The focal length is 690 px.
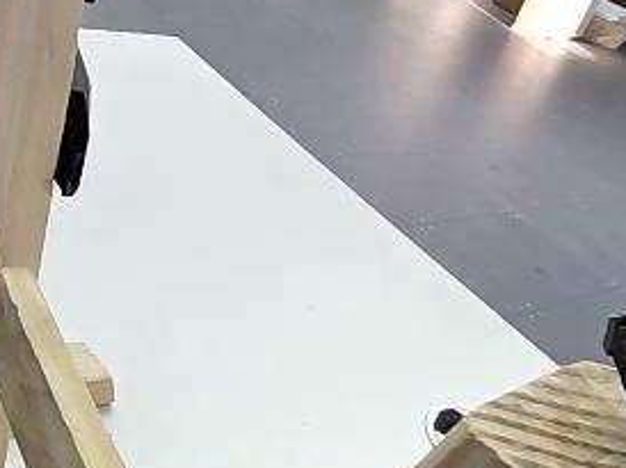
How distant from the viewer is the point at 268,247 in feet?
1.726

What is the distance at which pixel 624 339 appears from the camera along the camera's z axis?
3.54 inches

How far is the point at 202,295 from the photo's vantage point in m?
0.455

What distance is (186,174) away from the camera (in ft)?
1.926

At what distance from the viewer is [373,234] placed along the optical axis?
1.917ft

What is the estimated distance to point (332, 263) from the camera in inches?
20.89

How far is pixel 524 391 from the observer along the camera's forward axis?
8.9 centimetres

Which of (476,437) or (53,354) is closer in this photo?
(476,437)

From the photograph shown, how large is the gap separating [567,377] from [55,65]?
0.159 meters

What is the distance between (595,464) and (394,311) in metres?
0.419

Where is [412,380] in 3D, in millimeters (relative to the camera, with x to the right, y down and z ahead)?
(63, 93, 439)

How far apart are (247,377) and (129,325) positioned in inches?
3.14

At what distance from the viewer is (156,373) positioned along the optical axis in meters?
0.381

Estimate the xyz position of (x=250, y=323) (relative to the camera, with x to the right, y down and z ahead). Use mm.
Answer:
(-40, 58, 443)

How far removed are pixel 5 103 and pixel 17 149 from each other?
1.3cm

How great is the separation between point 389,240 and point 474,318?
0.101 meters

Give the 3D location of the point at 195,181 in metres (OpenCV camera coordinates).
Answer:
(-0.099, -0.044, 0.583)

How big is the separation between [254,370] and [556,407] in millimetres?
329

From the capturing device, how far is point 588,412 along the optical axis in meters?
0.089
